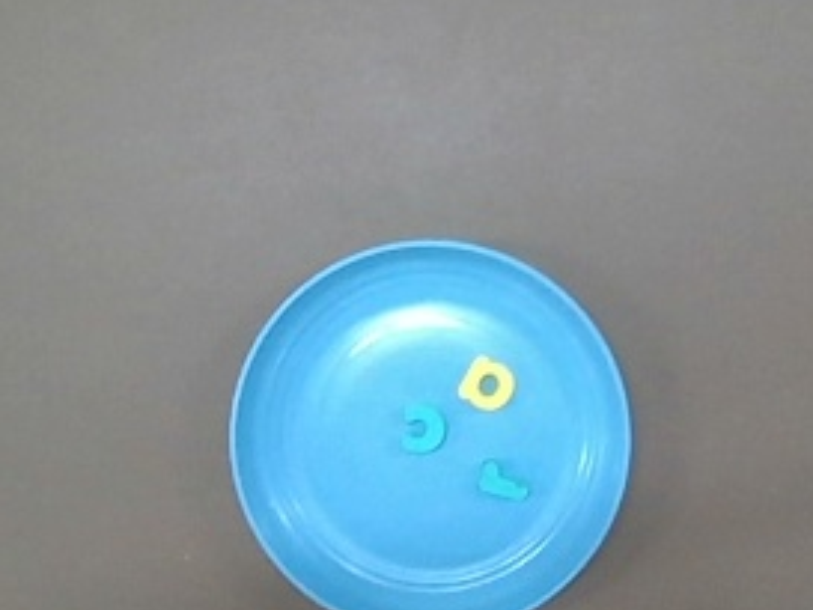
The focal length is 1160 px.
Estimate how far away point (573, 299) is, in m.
0.590
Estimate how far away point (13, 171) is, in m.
0.584
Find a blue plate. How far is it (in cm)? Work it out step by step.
Location: (430, 427)
Endpoints: (230, 438), (629, 438)
Apparent size = 629 − 230 = 399 px
True size ≈ 19.8 cm
Depth = focal length × true size / apparent size = 1160 × 19.8 / 399 = 57.6 cm
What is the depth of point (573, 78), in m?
0.583
